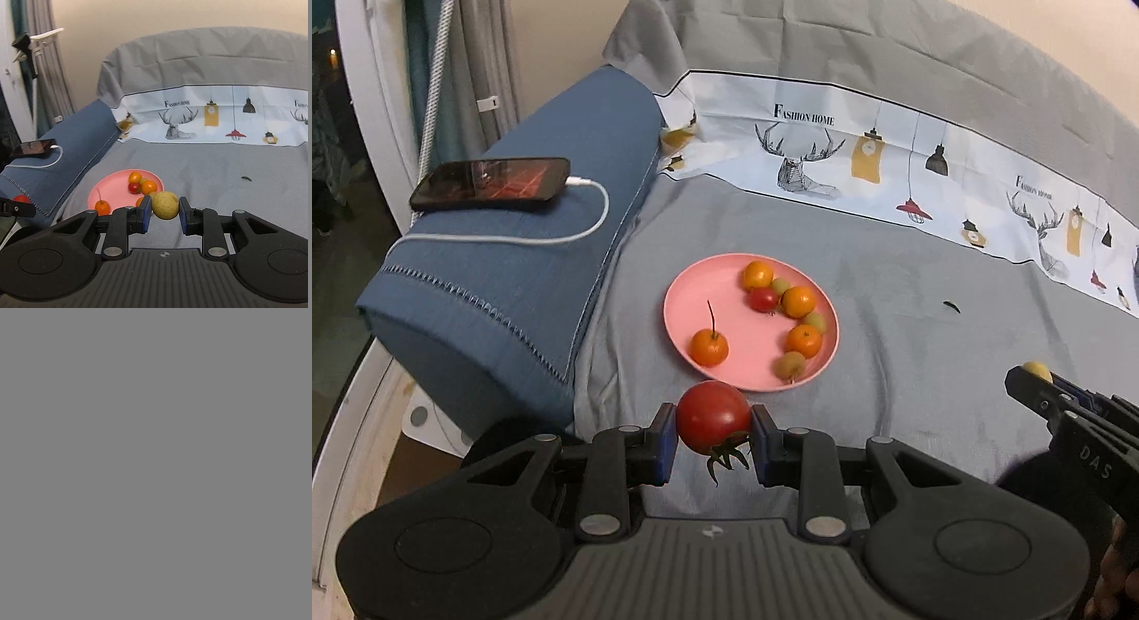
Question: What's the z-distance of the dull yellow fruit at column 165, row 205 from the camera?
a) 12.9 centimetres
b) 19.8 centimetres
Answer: a) 12.9 centimetres

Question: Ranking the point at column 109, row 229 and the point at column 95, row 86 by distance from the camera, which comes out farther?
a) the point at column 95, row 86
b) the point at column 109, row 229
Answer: a) the point at column 95, row 86

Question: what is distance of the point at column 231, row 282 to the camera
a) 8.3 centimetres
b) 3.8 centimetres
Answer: b) 3.8 centimetres

